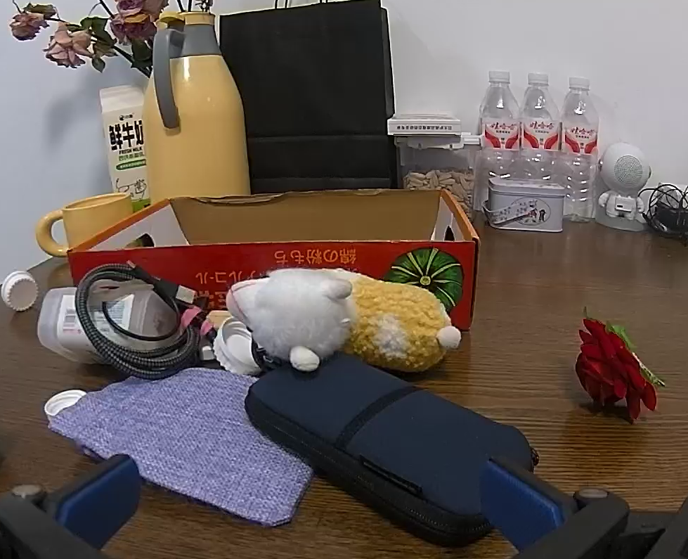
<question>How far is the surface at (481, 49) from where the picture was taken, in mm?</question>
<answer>749 millimeters</answer>
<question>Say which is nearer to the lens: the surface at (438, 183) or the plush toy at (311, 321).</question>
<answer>The plush toy at (311, 321)</answer>
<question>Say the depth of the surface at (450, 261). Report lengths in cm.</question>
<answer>36.8 centimeters</answer>
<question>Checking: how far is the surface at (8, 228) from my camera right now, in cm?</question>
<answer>102.6 centimeters</answer>
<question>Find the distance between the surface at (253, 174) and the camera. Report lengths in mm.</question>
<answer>767 millimeters</answer>
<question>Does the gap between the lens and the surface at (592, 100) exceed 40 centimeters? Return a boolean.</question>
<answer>True</answer>
